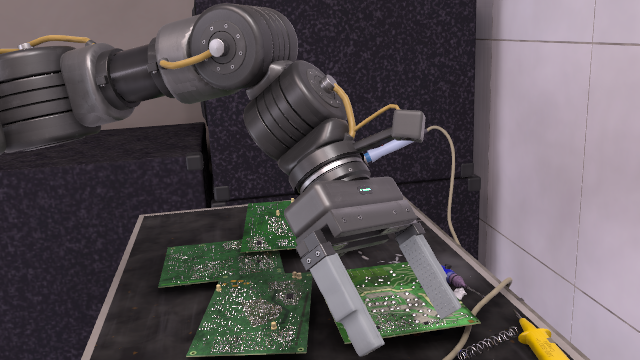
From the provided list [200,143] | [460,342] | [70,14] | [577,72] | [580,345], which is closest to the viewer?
[460,342]

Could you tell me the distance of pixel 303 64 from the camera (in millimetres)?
513

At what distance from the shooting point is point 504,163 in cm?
146.5

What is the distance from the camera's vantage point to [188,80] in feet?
1.706

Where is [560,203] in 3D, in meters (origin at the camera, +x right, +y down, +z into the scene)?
(0.518, 0.051, 1.232)

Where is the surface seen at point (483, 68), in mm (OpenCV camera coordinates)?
(437, -298, 1531)

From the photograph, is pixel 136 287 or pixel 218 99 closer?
pixel 136 287

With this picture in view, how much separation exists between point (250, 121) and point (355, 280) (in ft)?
0.902

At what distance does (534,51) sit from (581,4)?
0.186 meters

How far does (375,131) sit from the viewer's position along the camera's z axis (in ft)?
4.555

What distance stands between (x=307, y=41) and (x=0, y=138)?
0.849m

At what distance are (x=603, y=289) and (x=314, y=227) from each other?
0.886 metres

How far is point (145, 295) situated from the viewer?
29.17 inches

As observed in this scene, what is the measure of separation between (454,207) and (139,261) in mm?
878

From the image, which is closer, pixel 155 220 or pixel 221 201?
pixel 155 220

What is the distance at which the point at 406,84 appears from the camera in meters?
1.373

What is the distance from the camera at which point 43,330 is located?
1.367m

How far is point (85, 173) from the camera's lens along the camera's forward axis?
129.3cm

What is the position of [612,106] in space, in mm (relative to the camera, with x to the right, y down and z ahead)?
(531, -133, 1039)

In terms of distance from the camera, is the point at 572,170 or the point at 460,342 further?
the point at 572,170

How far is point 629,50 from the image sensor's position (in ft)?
3.226

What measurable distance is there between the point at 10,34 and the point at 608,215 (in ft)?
5.576

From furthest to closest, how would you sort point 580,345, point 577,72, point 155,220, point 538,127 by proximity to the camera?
point 538,127, point 580,345, point 577,72, point 155,220
